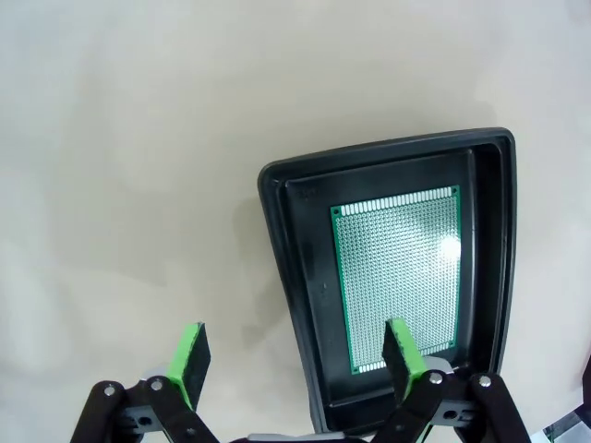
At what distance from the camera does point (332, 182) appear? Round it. Somewhere near 0.18 metres.
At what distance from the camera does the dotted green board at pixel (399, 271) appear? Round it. Somewhere near 0.20 metres.
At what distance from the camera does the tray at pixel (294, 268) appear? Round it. Somewhere near 0.16 metres.
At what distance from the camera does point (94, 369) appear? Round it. Somewhere near 0.20 metres.
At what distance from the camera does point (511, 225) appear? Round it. Somewhere near 0.16 metres.
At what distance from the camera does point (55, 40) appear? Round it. Somewhere near 0.14 metres.
